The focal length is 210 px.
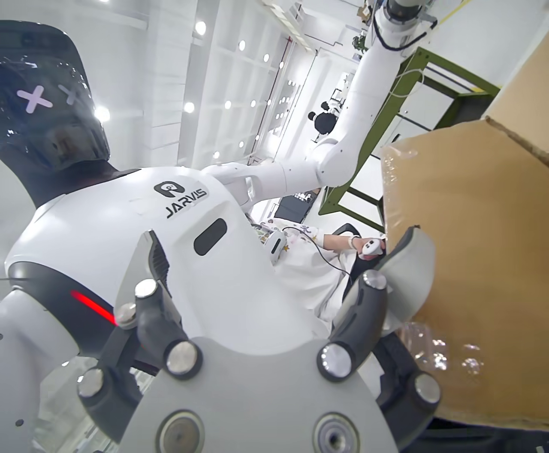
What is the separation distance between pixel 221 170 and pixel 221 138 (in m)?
6.194

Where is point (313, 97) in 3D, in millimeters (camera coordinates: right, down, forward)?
(1474, -3691, 6350)

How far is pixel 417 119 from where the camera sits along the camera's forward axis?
4.761 feet

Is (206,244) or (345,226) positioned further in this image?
(345,226)

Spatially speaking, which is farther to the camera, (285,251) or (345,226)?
(345,226)

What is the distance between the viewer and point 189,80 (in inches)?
180.32

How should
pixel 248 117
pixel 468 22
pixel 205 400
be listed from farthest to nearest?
pixel 248 117 > pixel 468 22 > pixel 205 400

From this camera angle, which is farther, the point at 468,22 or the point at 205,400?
the point at 468,22

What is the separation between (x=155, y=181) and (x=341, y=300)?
716 millimetres

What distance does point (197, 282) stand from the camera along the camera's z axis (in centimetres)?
23.1

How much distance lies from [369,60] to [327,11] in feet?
19.403

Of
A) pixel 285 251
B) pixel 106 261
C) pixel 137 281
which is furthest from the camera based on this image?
pixel 285 251

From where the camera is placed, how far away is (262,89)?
6518 mm

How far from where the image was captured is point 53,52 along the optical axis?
10.17 inches

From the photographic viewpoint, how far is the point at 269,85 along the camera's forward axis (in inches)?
262.33

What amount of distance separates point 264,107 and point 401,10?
7514 millimetres

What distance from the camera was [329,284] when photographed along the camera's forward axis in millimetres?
780

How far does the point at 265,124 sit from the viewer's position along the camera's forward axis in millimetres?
7211

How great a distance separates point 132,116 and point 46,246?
4889 millimetres

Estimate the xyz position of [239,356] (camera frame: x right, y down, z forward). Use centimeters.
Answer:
(-0.8, 4.3, 6.0)

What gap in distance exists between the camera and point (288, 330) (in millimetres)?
285

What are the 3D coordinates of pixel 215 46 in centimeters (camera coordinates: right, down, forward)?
(-117.5, -384.7, 454.5)

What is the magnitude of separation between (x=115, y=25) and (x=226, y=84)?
8.768ft
